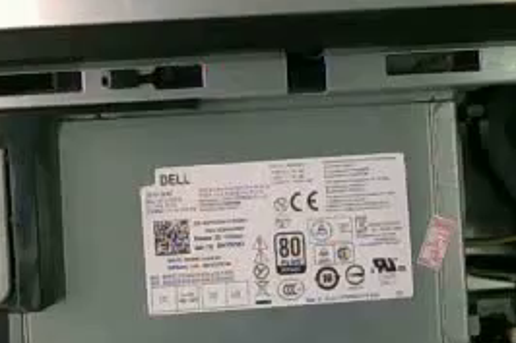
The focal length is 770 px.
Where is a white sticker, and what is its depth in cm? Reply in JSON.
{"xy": [284, 231], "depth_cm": 22.3}
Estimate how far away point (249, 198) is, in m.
0.223
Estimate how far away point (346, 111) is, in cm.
22.4
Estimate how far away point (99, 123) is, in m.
0.222
